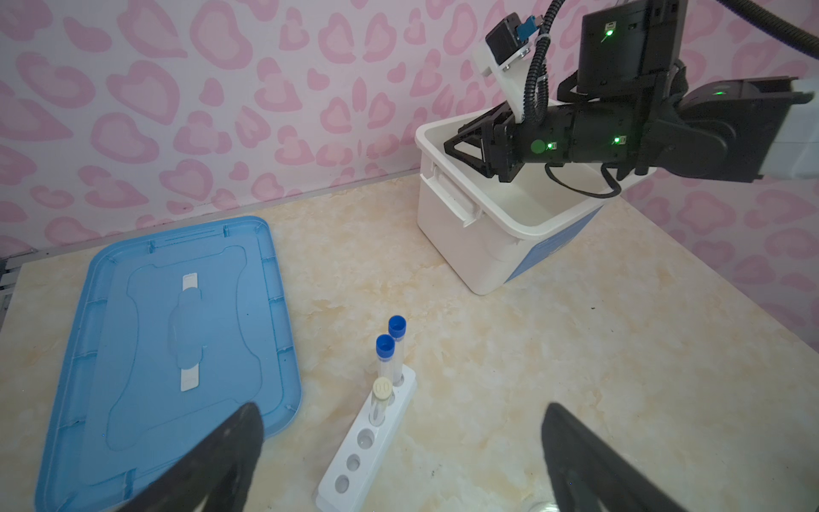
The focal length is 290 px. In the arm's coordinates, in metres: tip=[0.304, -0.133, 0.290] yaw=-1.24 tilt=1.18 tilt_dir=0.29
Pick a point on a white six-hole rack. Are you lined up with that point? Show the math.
White six-hole rack: at (355, 460)
Going straight down, the gripper lands at: (368, 487)
Gap right in the image ≈ -0.014 m
Gap up in the image ≈ 0.020 m
Image right, in the arm's axes = (cos(yaw), sin(yaw)) = (cos(-1.24), sin(-1.24)) = (0.325, -0.946)
Image up, in the arm's axes = (-sin(yaw), cos(yaw)) = (0.946, 0.325)
Move = gap right * image right + gap up * image up = -0.014 * (0.325, -0.946) + 0.020 * (0.946, 0.325) = (0.014, 0.020) m
New position = tip + move = (0.304, -0.133) + (0.014, 0.020) = (0.318, -0.113) m
Distance to move = sqrt(0.014^2 + 0.020^2) = 0.024 m
Lined up (within 0.02 m)? 0.024 >= 0.02, so no
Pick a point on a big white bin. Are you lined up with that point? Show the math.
Big white bin: at (465, 249)
Going straight down, the gripper lands at: (368, 487)
Gap right in the image ≈ 0.129 m
Gap up in the image ≈ 0.269 m
Image right, in the arm's axes = (cos(yaw), sin(yaw)) = (cos(-1.24), sin(-1.24)) = (0.325, -0.946)
Image up, in the arm's axes = (-sin(yaw), cos(yaw)) = (0.946, 0.325)
Move = gap right * image right + gap up * image up = 0.129 * (0.325, -0.946) + 0.269 * (0.946, 0.325) = (0.296, -0.035) m
New position = tip + move = (0.304, -0.133) + (0.296, -0.035) = (0.600, -0.168) m
Distance to move = sqrt(0.296^2 + (-0.035)^2) = 0.298 m
Lined up (within 0.02 m)? 0.298 >= 0.02, so no
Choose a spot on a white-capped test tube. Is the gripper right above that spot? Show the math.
White-capped test tube: at (381, 390)
Going straight down, the gripper lands at: (368, 487)
Gap right in the image ≈ 0.003 m
Gap up in the image ≈ 0.046 m
Image right, in the arm's axes = (cos(yaw), sin(yaw)) = (cos(-1.24), sin(-1.24)) = (0.325, -0.946)
Image up, in the arm's axes = (-sin(yaw), cos(yaw)) = (0.946, 0.325)
Move = gap right * image right + gap up * image up = 0.003 * (0.325, -0.946) + 0.046 * (0.946, 0.325) = (0.044, 0.012) m
New position = tip + move = (0.304, -0.133) + (0.044, 0.012) = (0.348, -0.121) m
Distance to move = sqrt(0.044^2 + 0.012^2) = 0.046 m
Lined up (within 0.02 m)? 0.046 >= 0.02, so no
